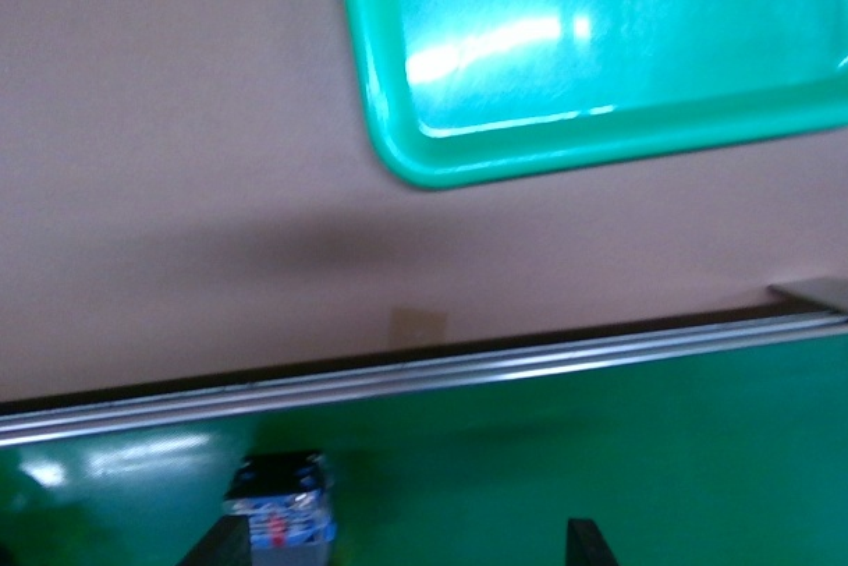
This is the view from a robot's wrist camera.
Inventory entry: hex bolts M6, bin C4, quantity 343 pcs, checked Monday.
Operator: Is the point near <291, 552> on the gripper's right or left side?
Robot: Left.
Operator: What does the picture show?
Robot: A blurry view of a shiny green tray on a pale surface, with a metal strip, a darker green surface and a small blue and black item below it.
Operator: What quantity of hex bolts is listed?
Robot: The listed quantity is 343 pcs.
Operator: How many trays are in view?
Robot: There is one tray in view.
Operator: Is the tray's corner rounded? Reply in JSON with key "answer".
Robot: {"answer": "yes"}
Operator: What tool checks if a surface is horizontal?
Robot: A spirit level
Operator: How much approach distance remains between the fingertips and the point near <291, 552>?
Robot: 0.04 m.
